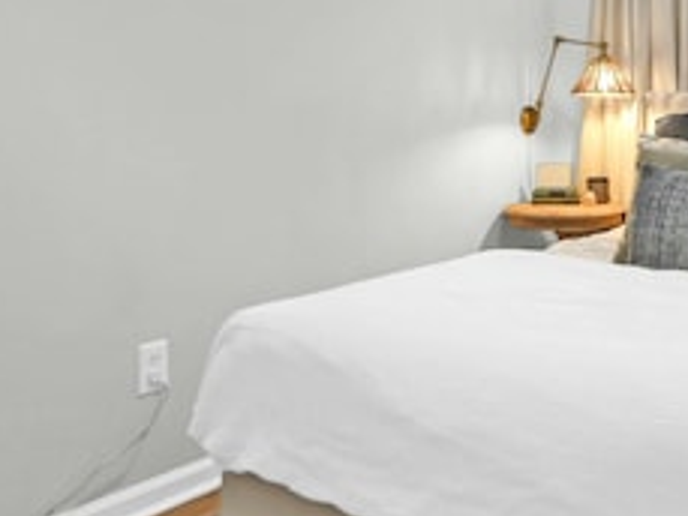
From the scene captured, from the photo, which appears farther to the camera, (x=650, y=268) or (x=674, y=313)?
(x=650, y=268)

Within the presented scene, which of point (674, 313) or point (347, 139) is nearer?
point (674, 313)

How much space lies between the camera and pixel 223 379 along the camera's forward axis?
2.24 metres

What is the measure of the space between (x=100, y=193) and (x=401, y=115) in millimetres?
1201

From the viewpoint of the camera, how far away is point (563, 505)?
169cm

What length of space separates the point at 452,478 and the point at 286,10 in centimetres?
173

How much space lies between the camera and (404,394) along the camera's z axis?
1.91 m

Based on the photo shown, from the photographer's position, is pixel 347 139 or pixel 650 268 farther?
pixel 347 139

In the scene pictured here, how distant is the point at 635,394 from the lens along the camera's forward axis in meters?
1.63

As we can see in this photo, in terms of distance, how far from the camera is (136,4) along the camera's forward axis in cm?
270

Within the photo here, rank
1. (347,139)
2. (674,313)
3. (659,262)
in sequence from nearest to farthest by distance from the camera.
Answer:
(674,313) < (659,262) < (347,139)

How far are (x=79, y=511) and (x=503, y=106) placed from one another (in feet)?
7.12

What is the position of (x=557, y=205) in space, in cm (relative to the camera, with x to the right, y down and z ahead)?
(85, -20, 393)

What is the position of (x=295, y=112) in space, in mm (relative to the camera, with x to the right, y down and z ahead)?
(-140, -456, 3158)

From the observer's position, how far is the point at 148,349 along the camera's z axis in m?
2.87

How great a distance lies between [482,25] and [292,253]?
1303mm

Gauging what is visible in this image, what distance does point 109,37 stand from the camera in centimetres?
266

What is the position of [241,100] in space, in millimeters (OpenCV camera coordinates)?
(-286, -466, 2994)

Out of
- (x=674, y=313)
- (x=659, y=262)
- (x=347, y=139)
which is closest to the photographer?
(x=674, y=313)

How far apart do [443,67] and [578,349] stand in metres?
2.11

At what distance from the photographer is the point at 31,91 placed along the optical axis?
2.53 meters

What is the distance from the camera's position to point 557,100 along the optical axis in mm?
4211

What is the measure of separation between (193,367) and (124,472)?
12.2 inches
